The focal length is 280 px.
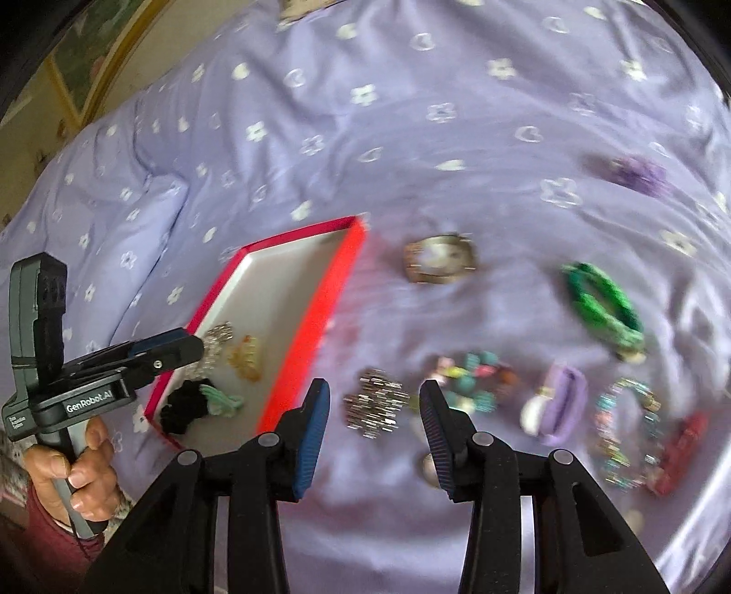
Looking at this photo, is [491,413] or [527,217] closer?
[491,413]

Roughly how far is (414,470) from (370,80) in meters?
0.54

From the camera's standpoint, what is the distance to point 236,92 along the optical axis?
0.40 meters

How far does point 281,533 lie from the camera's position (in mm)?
129

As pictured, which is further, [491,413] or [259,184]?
[259,184]

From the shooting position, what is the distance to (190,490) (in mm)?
51

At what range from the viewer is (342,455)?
16.5 cm

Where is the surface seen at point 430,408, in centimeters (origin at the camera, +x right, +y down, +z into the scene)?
(2.2, 3.5, 9.8)

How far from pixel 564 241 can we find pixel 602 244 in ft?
0.12

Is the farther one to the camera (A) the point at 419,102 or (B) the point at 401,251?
(A) the point at 419,102

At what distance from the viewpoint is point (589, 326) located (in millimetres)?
152

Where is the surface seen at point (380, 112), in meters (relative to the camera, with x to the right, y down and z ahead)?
(0.015, -0.345, 0.394)

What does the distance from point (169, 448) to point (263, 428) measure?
15.9cm

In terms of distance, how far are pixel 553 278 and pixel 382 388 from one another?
0.504 feet

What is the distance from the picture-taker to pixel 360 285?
0.26 meters

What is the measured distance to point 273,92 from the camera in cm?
39.5

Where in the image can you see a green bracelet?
(603,306)

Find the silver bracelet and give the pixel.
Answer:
(377, 405)

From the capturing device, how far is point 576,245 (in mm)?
187
